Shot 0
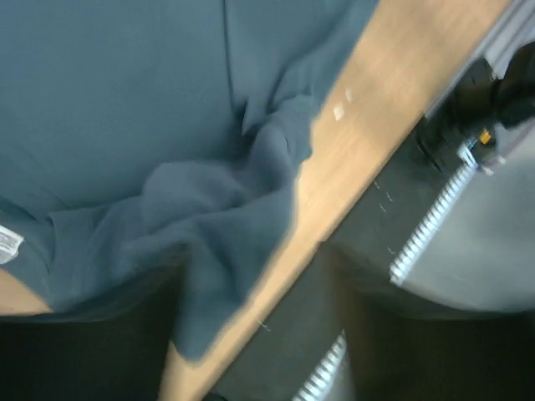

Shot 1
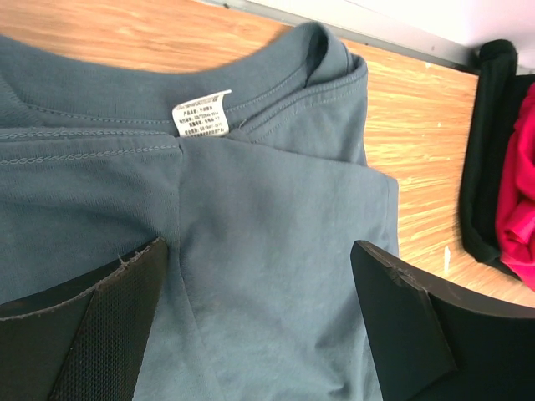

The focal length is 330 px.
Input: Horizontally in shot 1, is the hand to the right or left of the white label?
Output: right
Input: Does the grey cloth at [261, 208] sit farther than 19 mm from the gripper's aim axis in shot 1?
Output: no
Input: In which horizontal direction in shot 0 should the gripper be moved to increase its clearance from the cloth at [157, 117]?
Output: right
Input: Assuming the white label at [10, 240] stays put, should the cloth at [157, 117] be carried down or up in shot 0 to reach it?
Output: down
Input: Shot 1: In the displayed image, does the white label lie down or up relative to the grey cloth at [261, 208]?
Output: up
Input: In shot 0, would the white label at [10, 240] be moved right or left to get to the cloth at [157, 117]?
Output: right
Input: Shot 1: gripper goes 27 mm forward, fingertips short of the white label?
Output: yes
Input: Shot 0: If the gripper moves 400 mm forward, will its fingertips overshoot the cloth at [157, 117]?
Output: yes
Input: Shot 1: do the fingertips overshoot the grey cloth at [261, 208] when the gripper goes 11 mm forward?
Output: no
